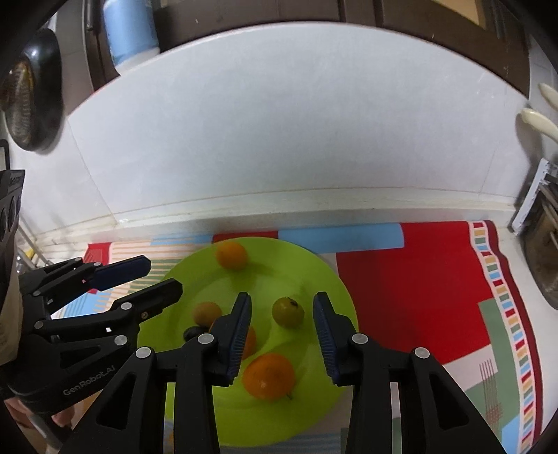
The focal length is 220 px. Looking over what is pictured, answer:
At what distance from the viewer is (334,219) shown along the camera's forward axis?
0.252m

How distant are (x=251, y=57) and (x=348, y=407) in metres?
0.313

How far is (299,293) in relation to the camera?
0.209 meters

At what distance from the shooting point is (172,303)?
13.1cm

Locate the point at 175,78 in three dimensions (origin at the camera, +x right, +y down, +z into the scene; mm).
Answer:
(-104, -158, 145)

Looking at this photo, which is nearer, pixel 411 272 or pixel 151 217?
pixel 411 272

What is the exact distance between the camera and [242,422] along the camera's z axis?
123 millimetres

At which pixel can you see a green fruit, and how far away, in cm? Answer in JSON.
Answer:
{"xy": [288, 310], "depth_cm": 17.5}

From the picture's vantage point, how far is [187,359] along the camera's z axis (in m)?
0.061

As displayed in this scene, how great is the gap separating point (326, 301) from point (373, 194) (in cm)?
18.2

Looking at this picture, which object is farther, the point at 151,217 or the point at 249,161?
the point at 151,217

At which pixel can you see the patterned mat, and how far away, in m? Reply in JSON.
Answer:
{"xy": [419, 286], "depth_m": 0.201}

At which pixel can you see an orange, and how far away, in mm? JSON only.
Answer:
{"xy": [231, 255], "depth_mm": 230}

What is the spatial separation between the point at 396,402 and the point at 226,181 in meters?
0.290

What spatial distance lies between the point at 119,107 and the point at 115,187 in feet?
0.407

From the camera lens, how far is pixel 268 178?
0.771 feet

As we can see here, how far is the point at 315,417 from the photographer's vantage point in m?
0.119

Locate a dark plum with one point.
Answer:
[193,333]

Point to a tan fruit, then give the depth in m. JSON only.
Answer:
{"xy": [206, 313], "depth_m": 0.182}

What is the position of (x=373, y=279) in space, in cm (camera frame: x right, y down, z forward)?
(10.0, 4.3, 21.8)

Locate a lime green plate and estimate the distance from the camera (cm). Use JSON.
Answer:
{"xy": [324, 278], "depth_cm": 20.7}

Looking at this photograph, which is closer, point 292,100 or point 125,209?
point 292,100

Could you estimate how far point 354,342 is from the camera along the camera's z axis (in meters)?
0.074
